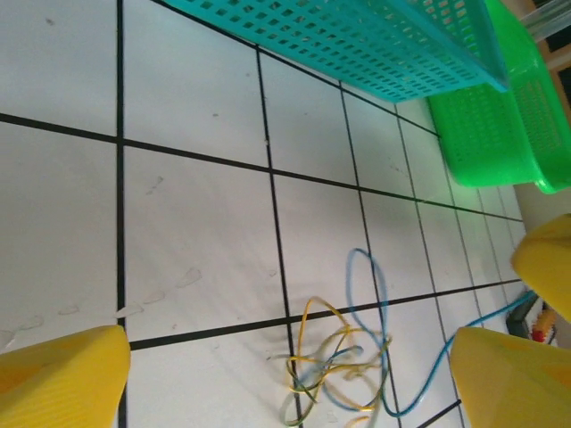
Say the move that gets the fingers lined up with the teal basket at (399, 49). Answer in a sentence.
Aiming the tool tip at the teal basket at (399, 49) without moving forward requires 86 millimetres right and 67 millimetres up.
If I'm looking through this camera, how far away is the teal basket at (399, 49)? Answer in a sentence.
By my estimate, the teal basket at (399, 49) is 269 millimetres from the camera.
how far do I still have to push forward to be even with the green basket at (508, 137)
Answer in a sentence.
Moving straight along its axis, the tool tip reaches the level of the green basket at (508, 137) after 312 millimetres.
